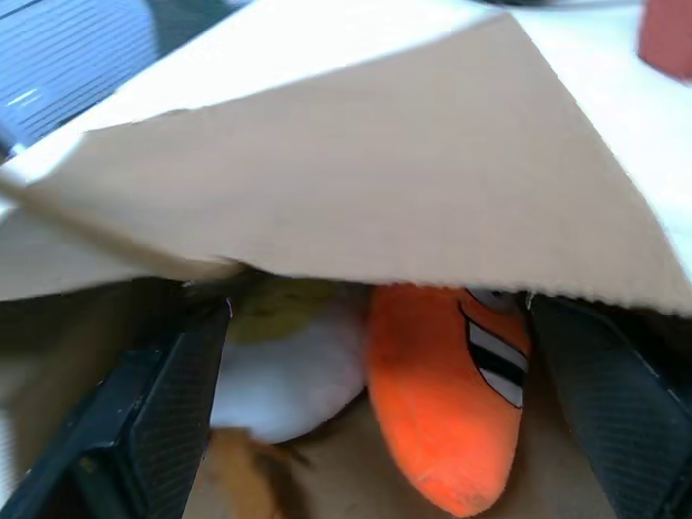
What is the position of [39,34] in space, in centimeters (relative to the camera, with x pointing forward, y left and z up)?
(87.7, 62.6, 45.9)

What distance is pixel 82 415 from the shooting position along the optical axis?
0.189 feet

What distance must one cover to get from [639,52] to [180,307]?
1.128ft

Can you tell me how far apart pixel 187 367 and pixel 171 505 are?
0.068ft

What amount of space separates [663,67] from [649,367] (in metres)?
0.30

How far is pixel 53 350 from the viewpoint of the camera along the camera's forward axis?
2.68 inches

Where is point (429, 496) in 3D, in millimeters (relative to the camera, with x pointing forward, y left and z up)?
(118, -23, -64)

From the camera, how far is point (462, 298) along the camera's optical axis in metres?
0.14

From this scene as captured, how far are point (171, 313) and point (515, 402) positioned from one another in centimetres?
9.8

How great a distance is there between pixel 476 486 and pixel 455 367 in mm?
31

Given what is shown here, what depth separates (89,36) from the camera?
0.93 m

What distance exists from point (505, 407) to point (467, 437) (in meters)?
0.01

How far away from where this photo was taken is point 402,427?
126 millimetres

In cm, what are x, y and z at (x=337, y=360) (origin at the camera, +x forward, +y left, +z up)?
(15.2, 0.3, -3.5)

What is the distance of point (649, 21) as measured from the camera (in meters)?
0.28

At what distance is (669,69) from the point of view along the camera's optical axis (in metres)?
0.27

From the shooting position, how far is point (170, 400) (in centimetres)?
6.5

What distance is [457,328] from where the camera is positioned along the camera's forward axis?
0.440ft
